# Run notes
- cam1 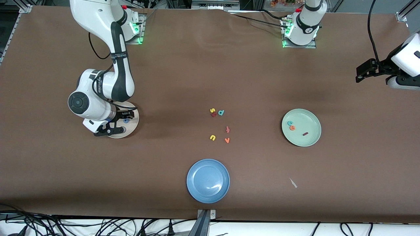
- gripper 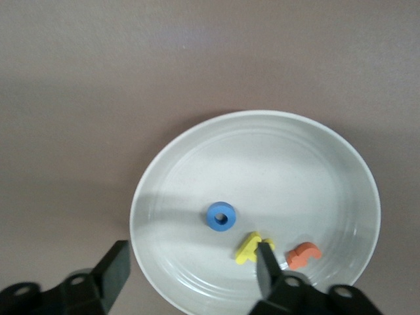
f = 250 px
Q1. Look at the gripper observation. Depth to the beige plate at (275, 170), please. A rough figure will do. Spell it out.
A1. two hundred eleven millimetres

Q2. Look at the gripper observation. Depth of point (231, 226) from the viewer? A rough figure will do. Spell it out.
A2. two hundred twenty millimetres

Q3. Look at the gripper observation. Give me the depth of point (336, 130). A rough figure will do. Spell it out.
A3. two hundred five millimetres

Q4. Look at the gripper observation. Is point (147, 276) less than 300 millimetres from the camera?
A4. yes

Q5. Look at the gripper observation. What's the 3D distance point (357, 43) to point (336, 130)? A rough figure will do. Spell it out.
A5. sixty-six millimetres

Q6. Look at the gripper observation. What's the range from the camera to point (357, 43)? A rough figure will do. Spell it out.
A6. one hundred eighty-six millimetres

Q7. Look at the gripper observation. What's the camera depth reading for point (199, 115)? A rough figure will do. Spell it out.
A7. two hundred three millimetres

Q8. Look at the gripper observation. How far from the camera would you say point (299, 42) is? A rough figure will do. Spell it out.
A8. one hundred eighty-six millimetres

